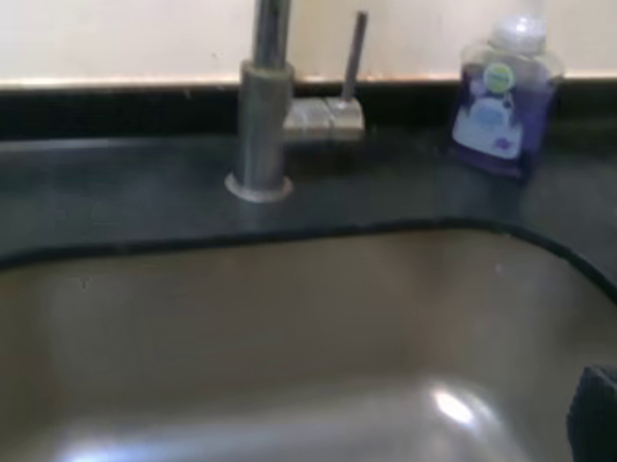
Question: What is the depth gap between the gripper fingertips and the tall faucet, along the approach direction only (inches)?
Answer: ~12.4 inches

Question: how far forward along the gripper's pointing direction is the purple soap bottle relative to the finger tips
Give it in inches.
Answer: ~15.0 inches

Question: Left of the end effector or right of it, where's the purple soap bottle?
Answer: Right

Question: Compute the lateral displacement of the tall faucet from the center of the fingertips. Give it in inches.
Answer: 0.4 inches to the left

